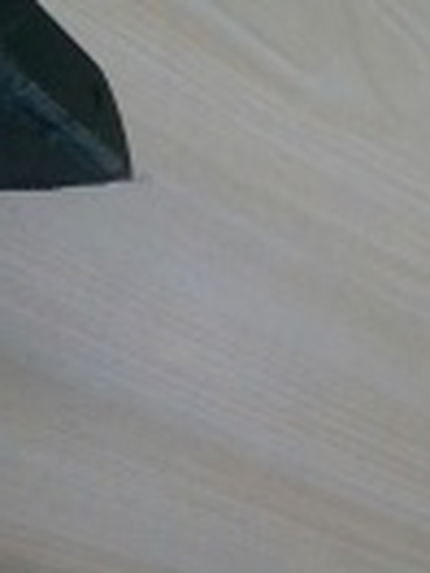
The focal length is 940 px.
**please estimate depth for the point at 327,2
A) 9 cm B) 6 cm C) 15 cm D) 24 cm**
D

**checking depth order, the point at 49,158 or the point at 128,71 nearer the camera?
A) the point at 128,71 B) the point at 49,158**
B

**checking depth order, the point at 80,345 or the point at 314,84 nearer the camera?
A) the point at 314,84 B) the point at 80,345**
B

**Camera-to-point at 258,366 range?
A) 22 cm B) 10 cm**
A

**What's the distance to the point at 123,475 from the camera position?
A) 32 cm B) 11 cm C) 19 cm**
C

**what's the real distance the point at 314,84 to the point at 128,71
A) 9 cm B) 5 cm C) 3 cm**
B

